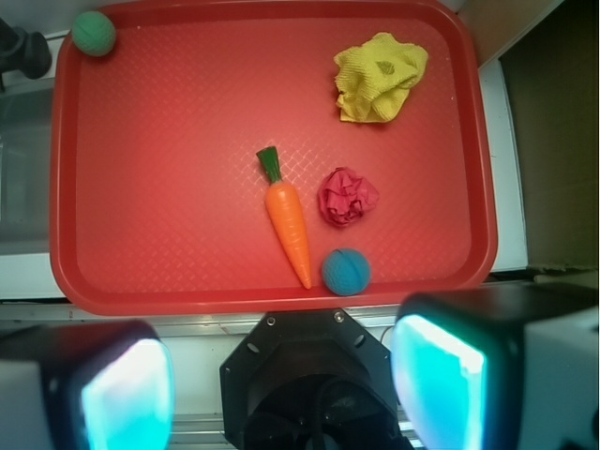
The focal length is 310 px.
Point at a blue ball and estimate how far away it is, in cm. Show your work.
Location: (346, 272)
Endpoints: (322, 272), (370, 272)
Size in pixels = 370 − 322 = 48 px
Real size ≈ 3.9 cm
Depth = focal length × real size ÷ size in pixels = 310 × 3.9 ÷ 48 = 25.2 cm
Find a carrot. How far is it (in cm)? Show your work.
Location: (289, 218)
Endpoints: (269, 148), (303, 287)
Size in pixels = √((303 − 269)² + (287 − 148)²) = 143 px
Real size ≈ 12.3 cm
Depth = focal length × real size ÷ size in pixels = 310 × 12.3 ÷ 143 = 26.7 cm
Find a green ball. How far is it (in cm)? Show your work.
Location: (95, 33)
Endpoints: (71, 33), (115, 33)
Size in pixels = 115 − 71 = 44 px
Real size ≈ 4.0 cm
Depth = focal length × real size ÷ size in pixels = 310 × 4.0 ÷ 44 = 28.2 cm
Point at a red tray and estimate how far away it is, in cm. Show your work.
Location: (169, 169)
Endpoints: (51, 160), (487, 149)
Size in pixels = √((487 − 51)² + (160 − 149)²) = 436 px
Real size ≈ 40.7 cm
Depth = focal length × real size ÷ size in pixels = 310 × 40.7 ÷ 436 = 28.9 cm
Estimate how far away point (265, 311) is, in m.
0.269
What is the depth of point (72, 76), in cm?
28.0
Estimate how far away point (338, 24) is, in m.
0.299
